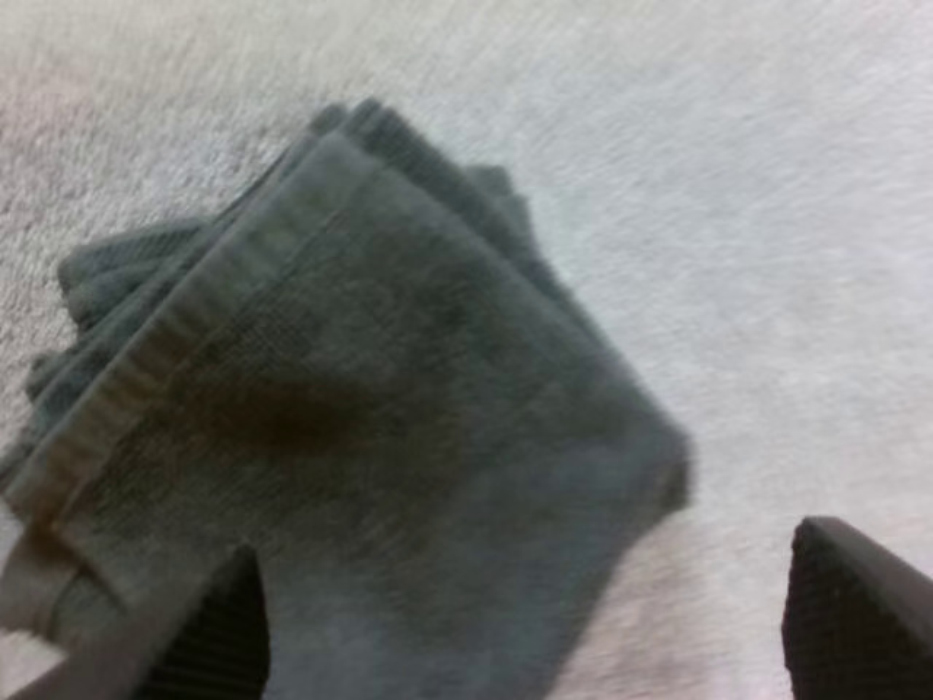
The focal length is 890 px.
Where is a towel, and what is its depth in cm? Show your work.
Pixel: (344, 375)
Endpoints: (77, 338), (686, 489)
Size in pixels = √((686 - 77)² + (489 - 338)²) = 627 px
Actual size ≈ 17.5 cm
Depth = focal length × actual size / size in pixels = 890 × 17.5 / 627 = 24.8 cm
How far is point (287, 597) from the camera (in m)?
0.24
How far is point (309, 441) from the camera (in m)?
0.23
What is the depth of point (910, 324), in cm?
30.6
